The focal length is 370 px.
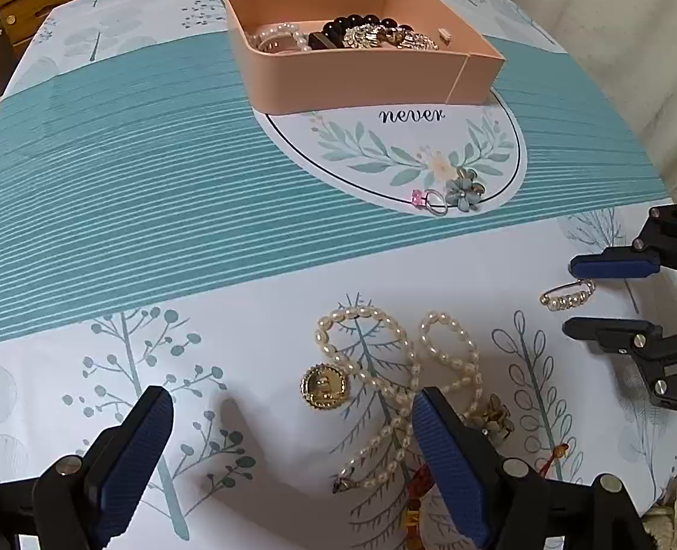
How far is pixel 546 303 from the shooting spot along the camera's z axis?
7.52 inches

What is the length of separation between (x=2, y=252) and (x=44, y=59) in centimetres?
22.4

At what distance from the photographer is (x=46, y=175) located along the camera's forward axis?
17.1 centimetres

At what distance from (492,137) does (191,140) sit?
8.14 inches

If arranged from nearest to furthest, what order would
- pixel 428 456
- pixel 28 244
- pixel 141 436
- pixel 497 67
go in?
1. pixel 141 436
2. pixel 428 456
3. pixel 28 244
4. pixel 497 67

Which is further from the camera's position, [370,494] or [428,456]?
[370,494]

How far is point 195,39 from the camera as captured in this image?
9.50 inches

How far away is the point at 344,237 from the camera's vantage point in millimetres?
183

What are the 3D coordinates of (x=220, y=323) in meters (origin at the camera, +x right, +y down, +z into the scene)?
(-0.052, 0.021, 0.155)

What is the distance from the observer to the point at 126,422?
0.081 metres

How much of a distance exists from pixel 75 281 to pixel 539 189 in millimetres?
293

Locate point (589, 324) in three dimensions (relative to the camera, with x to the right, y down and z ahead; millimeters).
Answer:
(140, 24, 167)

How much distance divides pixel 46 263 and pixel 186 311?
3.51 inches

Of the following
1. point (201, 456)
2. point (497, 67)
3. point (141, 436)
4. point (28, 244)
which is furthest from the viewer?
point (497, 67)

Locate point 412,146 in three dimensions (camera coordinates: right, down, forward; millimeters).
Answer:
(48, -81, 219)

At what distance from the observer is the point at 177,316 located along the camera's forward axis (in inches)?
6.02

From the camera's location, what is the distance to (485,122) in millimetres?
247

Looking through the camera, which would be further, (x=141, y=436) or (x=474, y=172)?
(x=474, y=172)

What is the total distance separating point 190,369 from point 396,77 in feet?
0.682

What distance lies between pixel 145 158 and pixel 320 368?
6.03 inches

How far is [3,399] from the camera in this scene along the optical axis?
0.117 metres

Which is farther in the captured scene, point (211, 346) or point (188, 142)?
point (188, 142)

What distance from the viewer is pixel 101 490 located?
0.186ft
